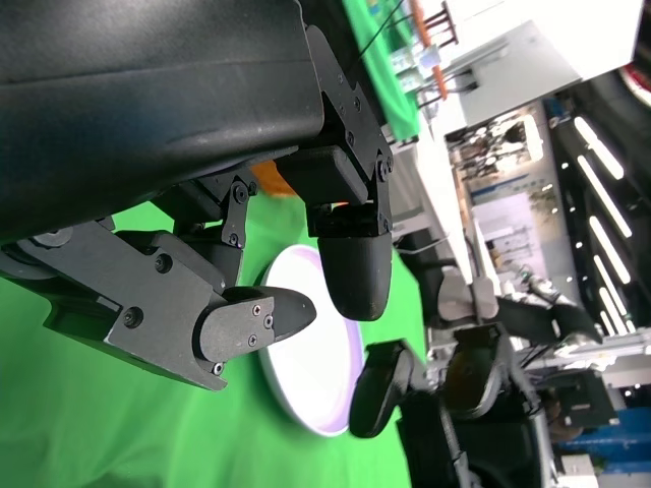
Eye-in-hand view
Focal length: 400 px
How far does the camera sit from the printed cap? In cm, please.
I'd need a view that shows the printed cap, and this one doesn't.

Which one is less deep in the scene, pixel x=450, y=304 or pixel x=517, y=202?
Pixel x=450, y=304.

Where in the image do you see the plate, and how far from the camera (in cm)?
x=310, y=356, 44 cm

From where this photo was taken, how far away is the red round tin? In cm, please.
There isn't a red round tin in this view.

